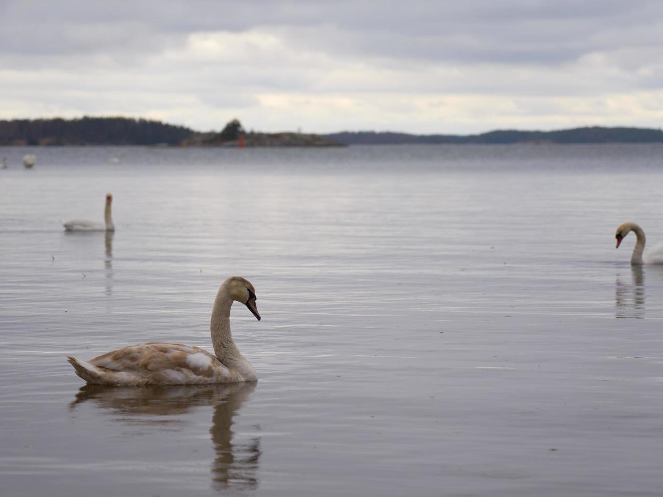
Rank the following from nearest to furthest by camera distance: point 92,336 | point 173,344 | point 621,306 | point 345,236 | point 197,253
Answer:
1. point 173,344
2. point 92,336
3. point 621,306
4. point 197,253
5. point 345,236

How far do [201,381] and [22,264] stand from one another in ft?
41.1

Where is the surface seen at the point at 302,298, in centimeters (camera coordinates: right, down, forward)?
(-46, 78, 1684)

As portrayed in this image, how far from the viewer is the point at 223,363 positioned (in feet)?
36.5

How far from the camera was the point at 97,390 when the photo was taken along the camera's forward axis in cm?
1068

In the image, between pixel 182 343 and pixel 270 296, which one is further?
pixel 270 296

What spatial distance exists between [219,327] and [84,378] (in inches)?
56.9

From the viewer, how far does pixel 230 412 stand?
9.76 metres

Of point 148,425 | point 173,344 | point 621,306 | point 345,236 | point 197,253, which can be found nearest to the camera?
point 148,425

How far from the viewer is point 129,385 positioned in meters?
10.8

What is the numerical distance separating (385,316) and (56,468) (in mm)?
7567

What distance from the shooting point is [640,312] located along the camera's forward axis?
51.1ft

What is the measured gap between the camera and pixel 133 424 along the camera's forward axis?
934 cm

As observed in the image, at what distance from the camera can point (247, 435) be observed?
8.89 m

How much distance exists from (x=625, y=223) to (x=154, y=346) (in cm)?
1489

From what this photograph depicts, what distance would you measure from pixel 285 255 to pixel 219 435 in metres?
15.0

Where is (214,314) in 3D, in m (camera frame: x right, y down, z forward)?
(-1.22, 0.69, 11.24)

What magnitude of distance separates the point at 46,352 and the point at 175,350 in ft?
7.62

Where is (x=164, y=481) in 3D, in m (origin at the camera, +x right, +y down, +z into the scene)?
(-1.19, 1.66, 7.65)

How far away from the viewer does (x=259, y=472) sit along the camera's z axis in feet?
25.7

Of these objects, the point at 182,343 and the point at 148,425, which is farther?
the point at 182,343

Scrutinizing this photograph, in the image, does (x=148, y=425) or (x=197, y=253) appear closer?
(x=148, y=425)

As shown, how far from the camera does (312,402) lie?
996 cm
